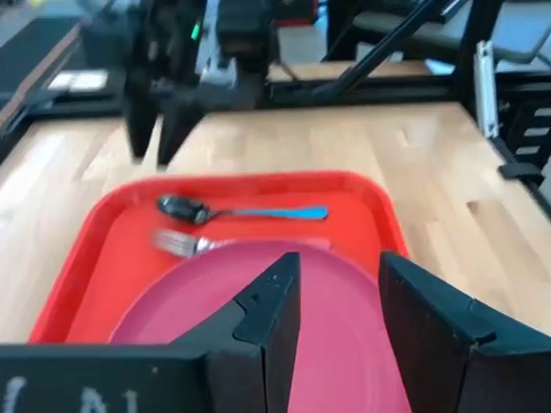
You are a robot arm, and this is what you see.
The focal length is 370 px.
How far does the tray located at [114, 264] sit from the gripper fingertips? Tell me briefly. The tray located at [114, 264] is 14.3 inches away.
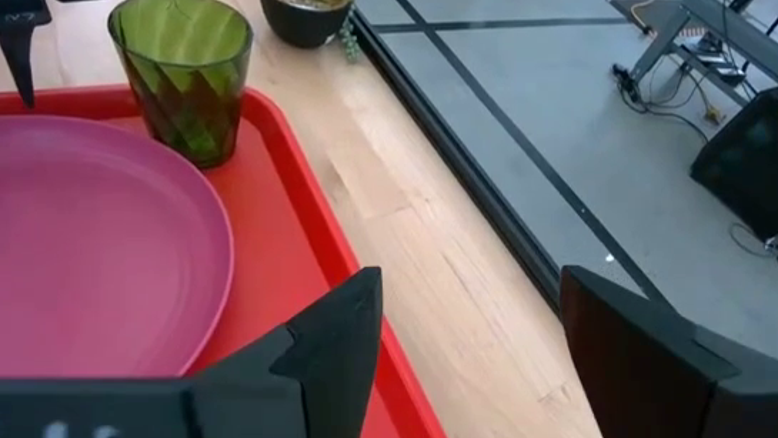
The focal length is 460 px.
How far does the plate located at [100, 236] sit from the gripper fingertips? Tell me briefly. The plate located at [100, 236] is 12.3 inches away.
